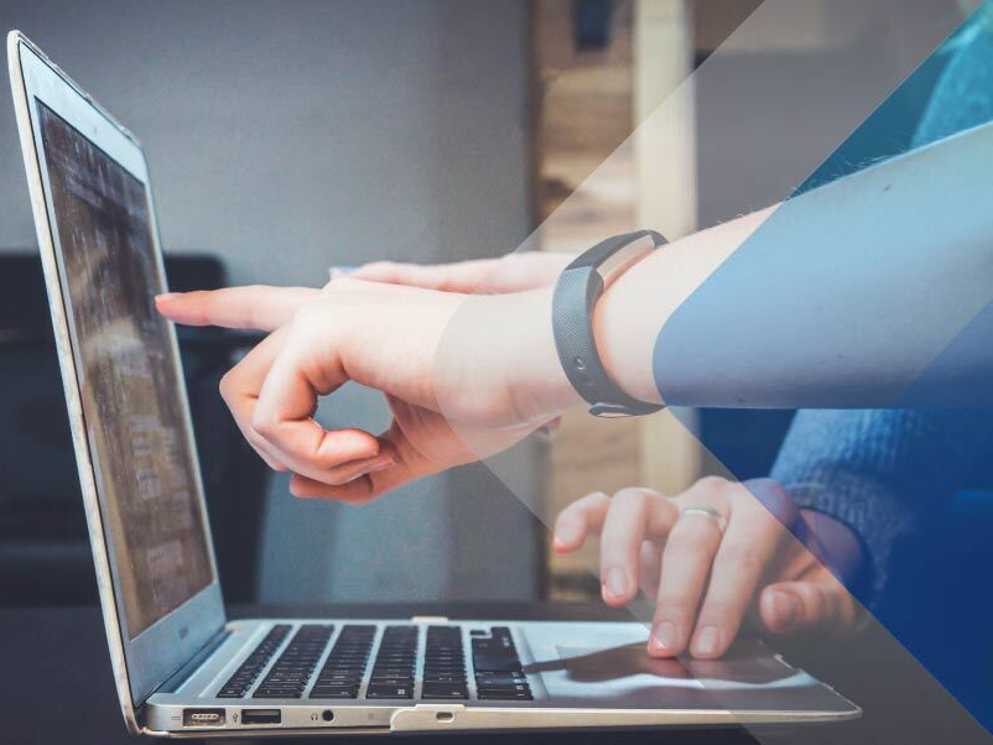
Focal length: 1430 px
Input: distance camera the black wristband
(Unit: millimeters) Number only.
Output: 447
Input: Depth estimate for the laptop keyboard at column 384, row 666, please. (Unit: millimeters) Number only.
Output: 491
